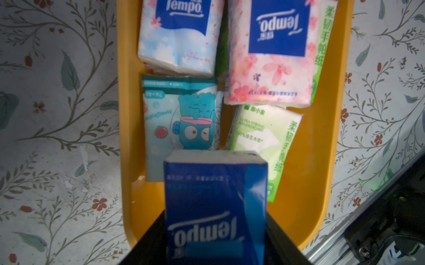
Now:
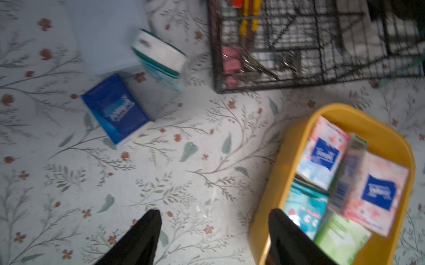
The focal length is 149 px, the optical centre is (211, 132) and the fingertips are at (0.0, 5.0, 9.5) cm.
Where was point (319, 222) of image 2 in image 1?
[213, 130]
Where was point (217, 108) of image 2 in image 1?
[16, 14]
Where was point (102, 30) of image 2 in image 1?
out of view
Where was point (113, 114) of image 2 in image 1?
out of view
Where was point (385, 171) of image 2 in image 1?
out of view
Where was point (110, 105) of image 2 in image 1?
out of view
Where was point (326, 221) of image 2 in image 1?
[234, 125]
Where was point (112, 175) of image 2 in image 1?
out of view
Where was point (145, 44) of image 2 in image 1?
out of view
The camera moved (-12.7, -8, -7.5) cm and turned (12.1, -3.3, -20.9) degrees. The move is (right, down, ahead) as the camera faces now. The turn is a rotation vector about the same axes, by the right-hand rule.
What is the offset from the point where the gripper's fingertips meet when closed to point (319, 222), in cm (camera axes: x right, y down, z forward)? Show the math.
Match in image 1: (213, 130)
Lens distortion: small
With the camera's turn undone = (213, 130) rotated by (-12.1, 3.3, 20.9) degrees = (216, 164)
Parallax in x = 216 − 319 = -103 px
Pixels from centre = 216 − 211 = 5 px
Depth = (focal length × move right − pixels from centre × move ahead) ÷ parallax = (149 × (-12.7) − 5 × (-7.5)) ÷ (-103) = (-1892.3 − (-37.5)) ÷ (-103) = -1854.8 ÷ (-103) = 18.0 cm
Right of the camera ≈ 13.1 cm
Down from the camera ≈ 10.2 cm
Offset = (right, down, depth) − fingertips = (13.1, 10.2, 18.0) − (0.0, 5.0, 9.5) = (13.1, 5.2, 8.5) cm
Between the fingers? no
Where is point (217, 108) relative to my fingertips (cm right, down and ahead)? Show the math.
Match in image 1: (16, 14)
Lens distortion: small
With the camera's turn undone = (16, 14) rotated by (-12.1, 3.3, 20.9) degrees = (102, 18)
Parallax in x = 102 − 217 = -115 px
Pixels from centre = 102 − 211 = -109 px
Depth = (focal length × move right − pixels from centre × move ahead) ÷ parallax = (149 × (-12.7) − (-109) × (-7.5)) ÷ (-115) = (-1892.3 − 817.5) ÷ (-115) = -2709.8 ÷ (-115) = 23.6 cm
Right of the camera ≈ 0.8 cm
Down from the camera ≈ -3.6 cm
Offset = (right, down, depth) − fingertips = (0.8, -3.6, 23.6) − (0.0, 5.0, 9.5) = (0.8, -8.6, 14.1) cm
Between the fingers? no
